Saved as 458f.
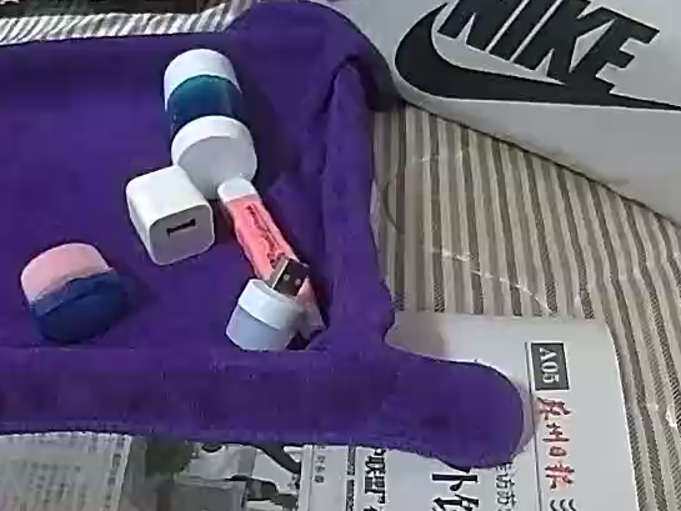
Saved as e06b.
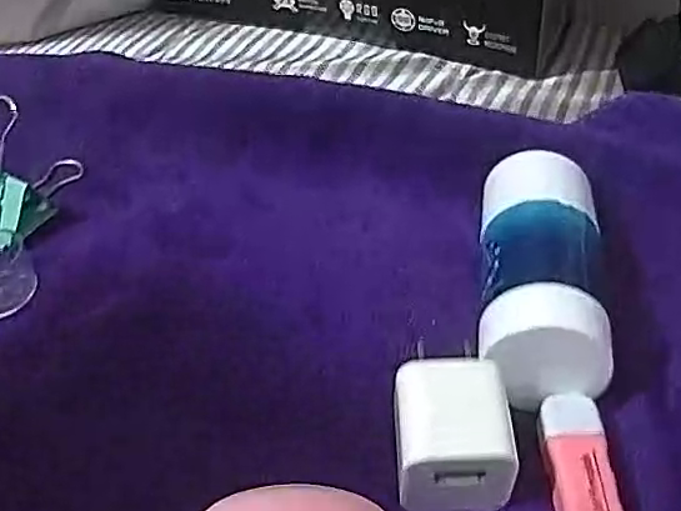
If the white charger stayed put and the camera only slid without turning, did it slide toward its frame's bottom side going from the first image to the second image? No.
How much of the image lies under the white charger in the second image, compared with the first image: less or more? Less.
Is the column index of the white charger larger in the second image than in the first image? Yes.
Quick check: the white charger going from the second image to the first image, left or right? Left.
